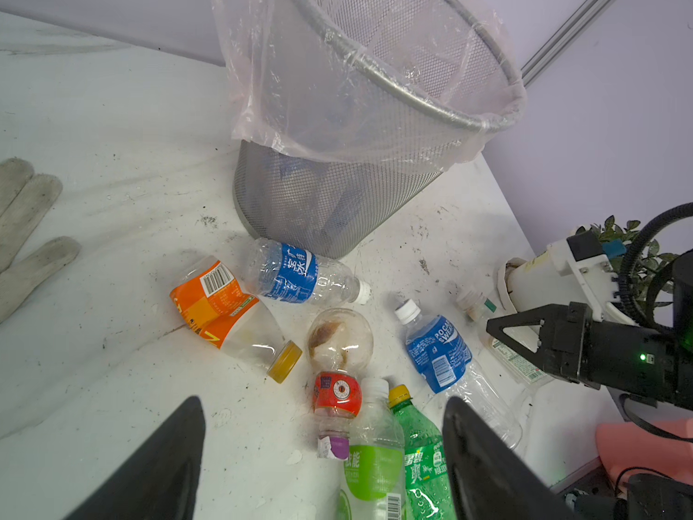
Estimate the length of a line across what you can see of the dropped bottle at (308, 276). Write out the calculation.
Actual span ≈ 5.5 cm
Edge pixels: (302, 302), (314, 254)
Apparent span = √((314 − 302)² + (302 − 254)²) = 49 px
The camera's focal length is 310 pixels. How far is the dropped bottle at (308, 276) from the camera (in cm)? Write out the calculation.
Depth = focal length × actual span / apparent span = 310 × 5.5 / 49 = 34.8 cm
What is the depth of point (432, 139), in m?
0.232
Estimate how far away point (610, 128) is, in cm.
64.4
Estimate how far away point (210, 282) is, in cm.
33.7
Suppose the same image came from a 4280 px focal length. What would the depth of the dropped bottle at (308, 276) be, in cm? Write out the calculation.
Depth = focal length × actual span / apparent span = 4280 × 5.5 / 49 = 480.4 cm
